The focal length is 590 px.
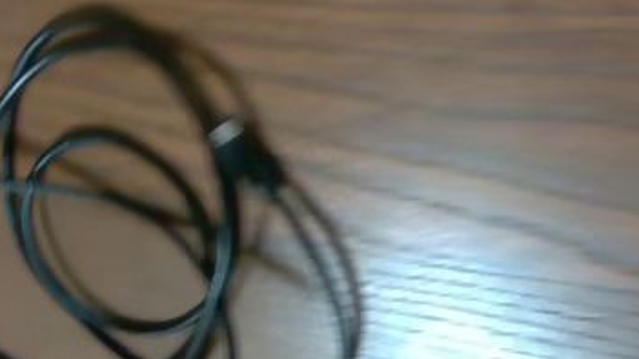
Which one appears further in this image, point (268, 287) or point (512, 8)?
point (268, 287)

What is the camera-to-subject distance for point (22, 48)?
10.27 inches

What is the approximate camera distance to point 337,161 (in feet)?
0.704

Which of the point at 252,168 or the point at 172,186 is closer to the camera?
the point at 252,168

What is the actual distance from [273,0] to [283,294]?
112mm

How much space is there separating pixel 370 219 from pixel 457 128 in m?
0.046

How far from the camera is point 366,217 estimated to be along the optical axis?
8.49 inches

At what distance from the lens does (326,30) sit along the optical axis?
203mm

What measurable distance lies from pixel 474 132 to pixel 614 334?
8.3 centimetres

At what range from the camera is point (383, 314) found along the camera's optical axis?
0.732 ft

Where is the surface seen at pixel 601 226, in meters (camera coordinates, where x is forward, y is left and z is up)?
(0.182, -0.090, -0.015)

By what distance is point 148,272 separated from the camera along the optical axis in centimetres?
26.7

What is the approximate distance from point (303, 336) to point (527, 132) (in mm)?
122

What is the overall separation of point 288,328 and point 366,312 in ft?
0.123

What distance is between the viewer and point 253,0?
21.1 cm

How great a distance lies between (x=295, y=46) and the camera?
0.688ft

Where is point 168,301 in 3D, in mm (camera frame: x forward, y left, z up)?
(268, 68, -55)

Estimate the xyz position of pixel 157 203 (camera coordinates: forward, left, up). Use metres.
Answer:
(0.254, 0.068, -0.010)

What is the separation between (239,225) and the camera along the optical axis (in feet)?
0.785

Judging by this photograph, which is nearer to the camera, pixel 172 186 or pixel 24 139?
pixel 172 186

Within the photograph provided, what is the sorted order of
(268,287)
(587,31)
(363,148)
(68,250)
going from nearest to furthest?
(587,31)
(363,148)
(268,287)
(68,250)

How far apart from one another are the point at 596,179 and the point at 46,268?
25.0 cm

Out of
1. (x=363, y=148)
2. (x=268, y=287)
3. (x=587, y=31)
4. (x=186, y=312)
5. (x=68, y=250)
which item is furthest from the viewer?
(x=68, y=250)
